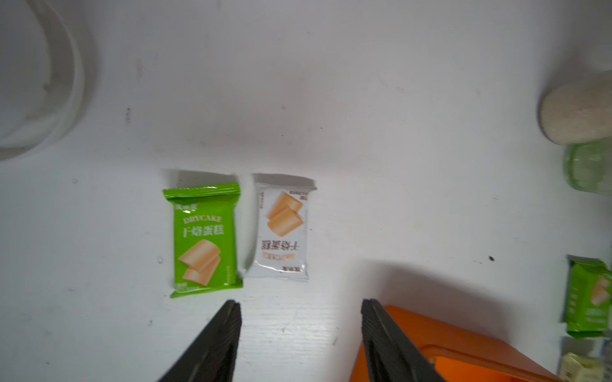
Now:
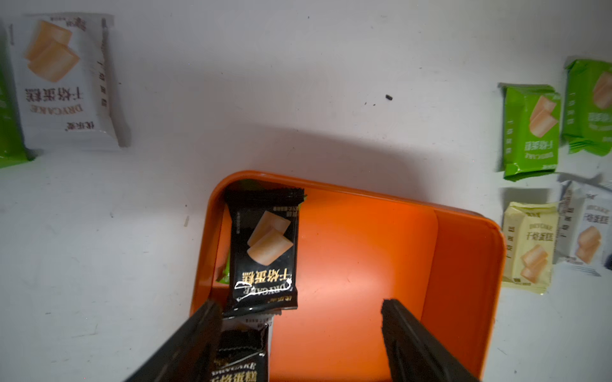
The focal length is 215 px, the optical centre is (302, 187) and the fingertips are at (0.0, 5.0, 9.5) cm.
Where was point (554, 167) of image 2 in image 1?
[605, 331]
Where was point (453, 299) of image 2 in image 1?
out of view
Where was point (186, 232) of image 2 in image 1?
[334, 349]
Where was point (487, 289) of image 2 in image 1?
out of view
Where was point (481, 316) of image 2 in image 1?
out of view
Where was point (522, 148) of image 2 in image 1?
[584, 313]
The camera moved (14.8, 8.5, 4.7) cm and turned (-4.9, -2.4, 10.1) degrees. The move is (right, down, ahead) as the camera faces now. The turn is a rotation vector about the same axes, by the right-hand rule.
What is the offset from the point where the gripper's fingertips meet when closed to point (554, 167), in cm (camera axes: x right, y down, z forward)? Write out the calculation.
In image 1: (605, 331)
Lens distortion: small, but non-square pixels can throw off triangulation
Depth by eye ≈ 19.0 cm
Right of the camera ≈ 22.4 cm
Down from the camera ≈ -1.6 cm
Offset = (right, down, depth) - fingertips = (22.4, -1.6, 19.0) - (0.0, 5.0, 9.5) = (22.4, -6.6, 9.5) cm
Between the fingers? no
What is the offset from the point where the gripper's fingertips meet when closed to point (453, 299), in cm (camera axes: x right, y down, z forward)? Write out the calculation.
In image 1: out of view, so can't triangulate
Depth by eye ≈ 16.5 cm
Right of the camera ≈ 11.6 cm
Down from the camera ≈ 8.1 cm
Offset = (right, down, depth) - fingertips = (11.6, 8.1, 16.5) - (0.0, 5.0, 9.5) = (11.6, 3.1, 7.0) cm
Between the fingers? no
